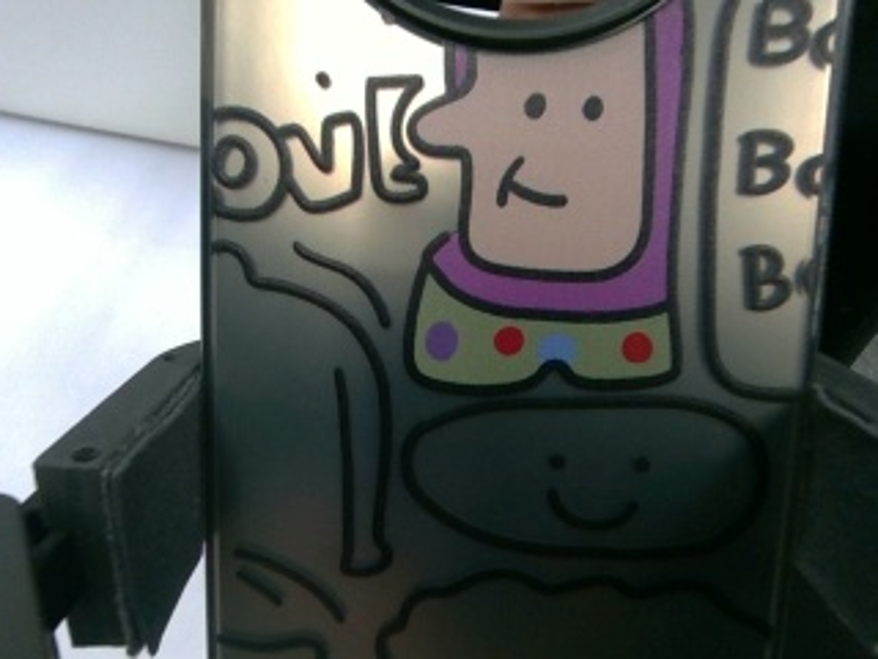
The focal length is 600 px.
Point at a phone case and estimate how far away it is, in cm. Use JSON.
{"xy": [517, 199], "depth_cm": 7.2}
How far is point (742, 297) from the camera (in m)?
0.072
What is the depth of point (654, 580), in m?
0.077
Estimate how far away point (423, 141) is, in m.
0.072
